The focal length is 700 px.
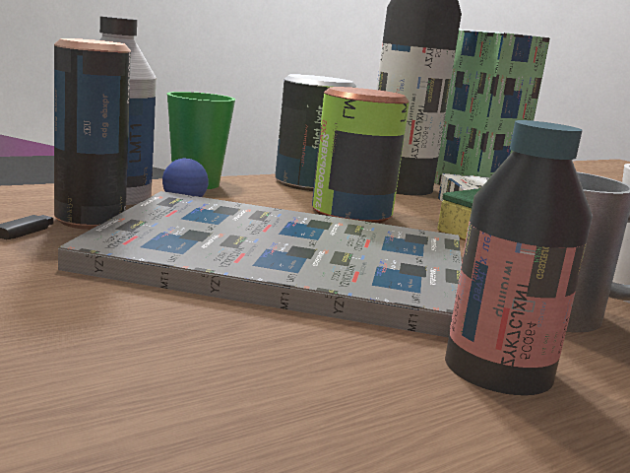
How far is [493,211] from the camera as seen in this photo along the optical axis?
32.6 centimetres

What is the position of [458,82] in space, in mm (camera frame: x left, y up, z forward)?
(-157, 169, 773)

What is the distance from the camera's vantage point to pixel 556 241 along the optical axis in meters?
0.319

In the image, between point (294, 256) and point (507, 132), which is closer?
point (294, 256)

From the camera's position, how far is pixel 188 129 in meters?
0.643

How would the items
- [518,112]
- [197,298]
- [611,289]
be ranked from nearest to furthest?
1. [197,298]
2. [611,289]
3. [518,112]

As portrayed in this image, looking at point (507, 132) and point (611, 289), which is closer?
point (611, 289)

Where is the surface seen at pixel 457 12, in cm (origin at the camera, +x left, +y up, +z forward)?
(-14.1, 22.3, 70.1)

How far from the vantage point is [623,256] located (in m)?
0.486

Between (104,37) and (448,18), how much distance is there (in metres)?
0.334

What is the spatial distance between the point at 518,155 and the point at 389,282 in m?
0.130

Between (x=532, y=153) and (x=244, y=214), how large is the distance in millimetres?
270

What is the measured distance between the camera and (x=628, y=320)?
1.492 feet

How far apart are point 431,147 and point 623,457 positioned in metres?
0.473

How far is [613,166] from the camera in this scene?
1092 millimetres

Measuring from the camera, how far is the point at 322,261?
0.454 meters

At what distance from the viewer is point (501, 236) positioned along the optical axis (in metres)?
0.324
